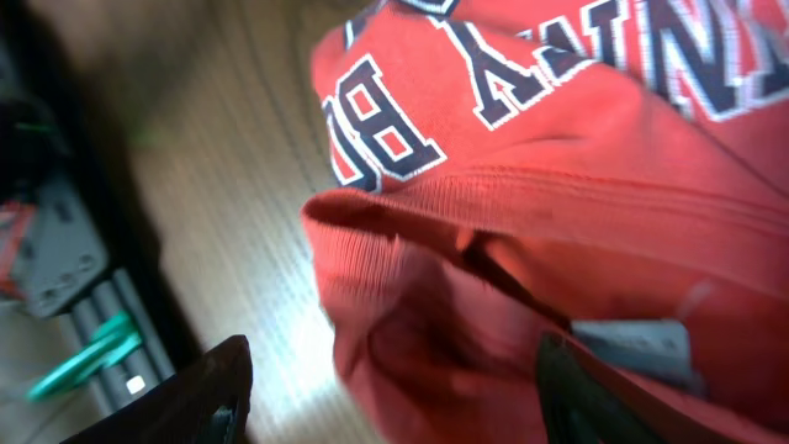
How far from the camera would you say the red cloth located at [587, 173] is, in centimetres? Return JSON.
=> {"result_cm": 11.0}
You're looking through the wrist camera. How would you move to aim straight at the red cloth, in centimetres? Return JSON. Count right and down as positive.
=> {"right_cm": 5.4, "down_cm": -3.7}
